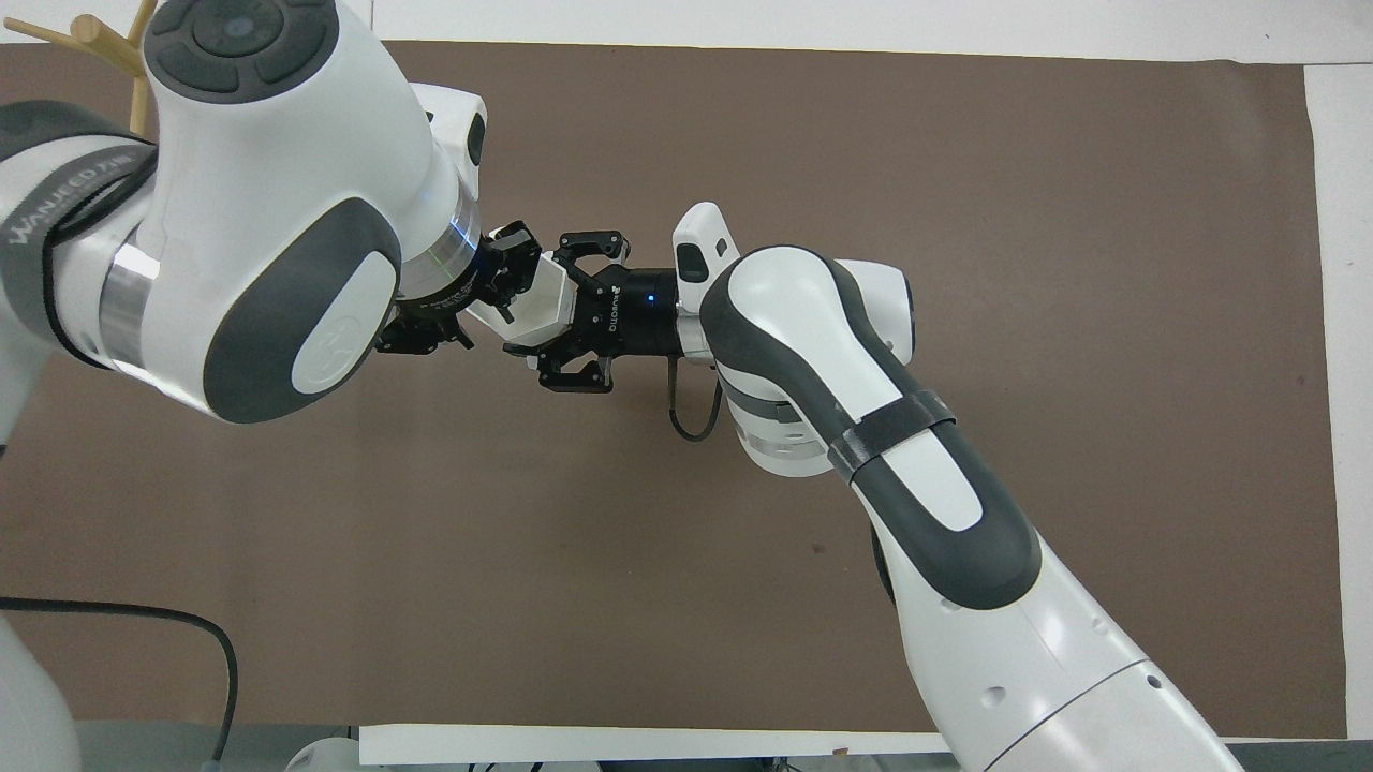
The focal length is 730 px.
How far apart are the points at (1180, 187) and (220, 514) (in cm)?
118.6
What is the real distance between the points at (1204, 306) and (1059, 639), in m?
0.702
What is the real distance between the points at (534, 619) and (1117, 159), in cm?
87.7
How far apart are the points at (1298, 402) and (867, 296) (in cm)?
66.5
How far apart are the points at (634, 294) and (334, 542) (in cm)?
49.3
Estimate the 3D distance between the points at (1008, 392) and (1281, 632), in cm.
40.8
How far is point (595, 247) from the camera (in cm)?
64.9
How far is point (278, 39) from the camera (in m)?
0.271
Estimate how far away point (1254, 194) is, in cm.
87.8
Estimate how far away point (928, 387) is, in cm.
84.9
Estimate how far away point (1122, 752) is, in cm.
32.0
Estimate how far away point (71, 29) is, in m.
0.587
